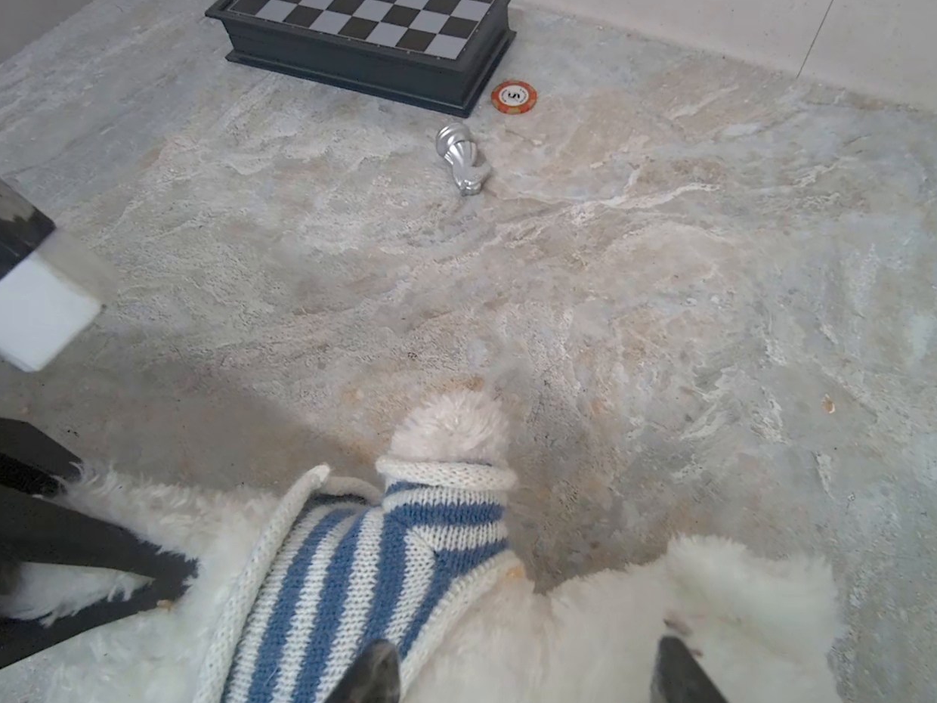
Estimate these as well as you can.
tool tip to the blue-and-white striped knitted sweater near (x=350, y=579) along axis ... 2 inches
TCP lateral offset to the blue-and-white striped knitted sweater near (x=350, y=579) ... left by 2 inches
